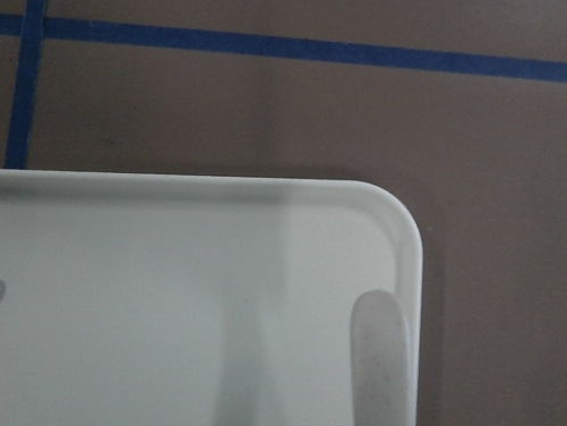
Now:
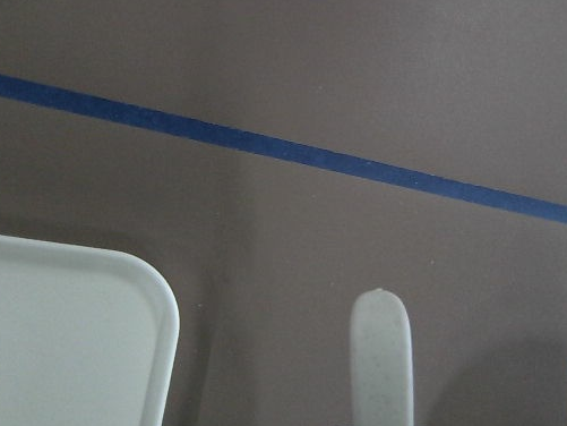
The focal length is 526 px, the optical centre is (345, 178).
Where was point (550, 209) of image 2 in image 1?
out of view
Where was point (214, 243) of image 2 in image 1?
[435, 166]
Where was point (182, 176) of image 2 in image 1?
[395, 104]
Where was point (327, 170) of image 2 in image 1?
[534, 81]
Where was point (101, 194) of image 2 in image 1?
[324, 131]
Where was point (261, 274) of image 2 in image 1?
[485, 192]
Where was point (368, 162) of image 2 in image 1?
out of view
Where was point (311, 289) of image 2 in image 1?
[536, 202]
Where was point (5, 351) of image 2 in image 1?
[264, 286]
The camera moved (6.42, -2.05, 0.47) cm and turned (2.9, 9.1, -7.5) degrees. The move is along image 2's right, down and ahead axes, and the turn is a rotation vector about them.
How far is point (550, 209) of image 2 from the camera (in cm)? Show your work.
In image 1: out of view, so can't triangulate
Depth ≈ 29.3 cm
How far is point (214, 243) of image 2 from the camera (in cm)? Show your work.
In image 1: (435, 166)
Lens distortion: small
Corrected for the turn = (435, 166) rotated by (-2.9, -9.1, 7.5) degrees = (350, 199)
Disparity in x = 350 − 214 = 136 px
Pixels from centre = 350 − 345 = 5 px
Depth = (focal length × move right − pixels from centre × move ahead) / disparity = (526 × 6.42 − 5 × 0.47) / 136 = (3376.92 − 2.35) / 136 = 3374.57 / 136 = 24.8 cm
